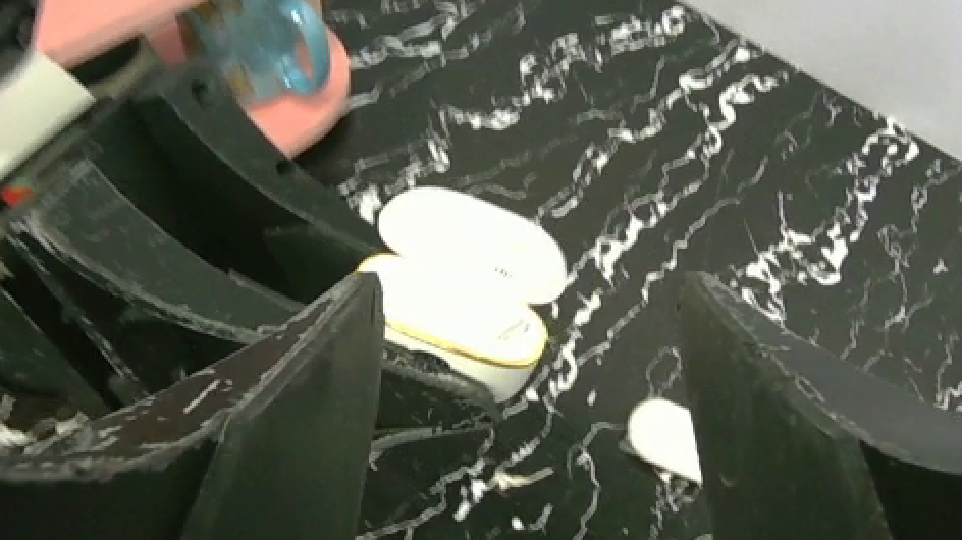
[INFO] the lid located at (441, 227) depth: 21.8 centimetres
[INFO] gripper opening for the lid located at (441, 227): 1.9 centimetres
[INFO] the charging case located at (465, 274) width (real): 4.7 centimetres
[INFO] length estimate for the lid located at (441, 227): 5.3 centimetres
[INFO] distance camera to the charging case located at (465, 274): 21.6 centimetres
